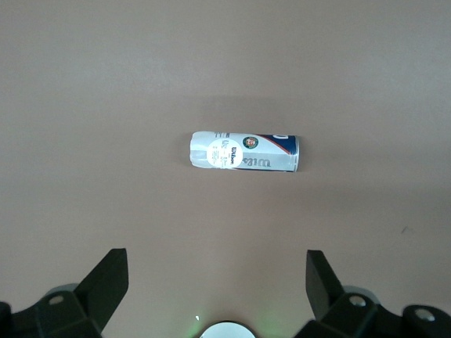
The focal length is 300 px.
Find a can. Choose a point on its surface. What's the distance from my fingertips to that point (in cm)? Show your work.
Where the fingertips would meet: pixel (216, 268), depth ≈ 16.4 cm
Can: pixel (229, 150), depth ≈ 57.5 cm
Forward = object depth − fingertip depth = 57.5 − 16.4 = 41.1 cm
Right of the fingertips ≈ -0.2 cm
Down from the fingertips ≈ -6.8 cm
Total distance = √(forward² + right² + down²) = √(41.1² + (-0.2)² + (-6.8)²) = 41.7 cm
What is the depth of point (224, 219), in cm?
68.1
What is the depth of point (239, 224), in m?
0.682
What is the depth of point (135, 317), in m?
0.725
